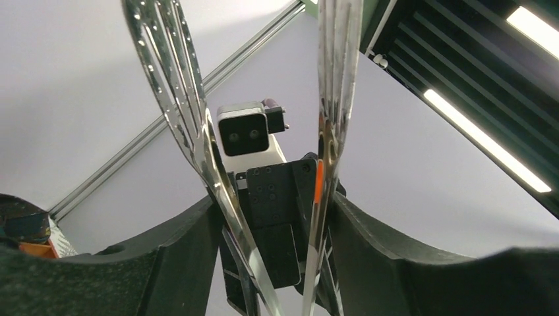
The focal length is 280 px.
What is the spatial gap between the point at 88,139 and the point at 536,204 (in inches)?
46.22

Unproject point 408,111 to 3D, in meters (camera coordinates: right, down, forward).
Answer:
(0.378, -0.147, 0.837)

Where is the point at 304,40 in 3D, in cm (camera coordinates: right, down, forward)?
(7.7, -39.0, 91.3)

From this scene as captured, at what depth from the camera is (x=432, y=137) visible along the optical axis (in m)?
0.817

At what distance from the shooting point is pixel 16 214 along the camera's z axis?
0.488m

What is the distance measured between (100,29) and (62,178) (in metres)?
0.402

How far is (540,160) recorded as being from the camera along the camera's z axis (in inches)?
80.24

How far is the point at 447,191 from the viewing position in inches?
30.67

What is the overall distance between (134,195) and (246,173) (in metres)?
0.668

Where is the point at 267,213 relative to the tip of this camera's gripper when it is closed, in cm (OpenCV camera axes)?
(-0.9, 2.5, 8.7)

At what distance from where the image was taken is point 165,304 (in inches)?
3.05

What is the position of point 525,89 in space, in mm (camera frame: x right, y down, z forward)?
(1529, -446, 1750)

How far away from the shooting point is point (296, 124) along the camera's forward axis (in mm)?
842

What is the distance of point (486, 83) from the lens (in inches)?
76.66

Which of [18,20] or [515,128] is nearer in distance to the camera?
[18,20]

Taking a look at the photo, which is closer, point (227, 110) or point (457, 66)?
point (227, 110)

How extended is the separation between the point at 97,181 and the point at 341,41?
866mm

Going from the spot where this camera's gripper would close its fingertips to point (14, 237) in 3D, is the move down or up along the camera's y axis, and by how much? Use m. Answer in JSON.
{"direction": "down", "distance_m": 0.106}

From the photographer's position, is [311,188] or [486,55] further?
[486,55]

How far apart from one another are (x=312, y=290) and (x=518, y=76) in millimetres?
2205

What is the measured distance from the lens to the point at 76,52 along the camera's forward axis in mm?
497

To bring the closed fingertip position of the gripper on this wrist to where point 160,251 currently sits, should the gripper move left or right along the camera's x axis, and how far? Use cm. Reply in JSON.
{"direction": "left", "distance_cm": 2.9}

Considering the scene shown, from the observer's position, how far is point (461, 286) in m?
0.046

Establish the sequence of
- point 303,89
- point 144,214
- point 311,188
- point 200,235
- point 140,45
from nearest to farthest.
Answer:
1. point 140,45
2. point 200,235
3. point 311,188
4. point 144,214
5. point 303,89

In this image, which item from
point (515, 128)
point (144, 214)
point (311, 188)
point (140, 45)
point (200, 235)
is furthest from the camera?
point (515, 128)

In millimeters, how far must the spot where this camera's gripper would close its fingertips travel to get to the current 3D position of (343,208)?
42

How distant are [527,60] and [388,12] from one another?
0.896 meters
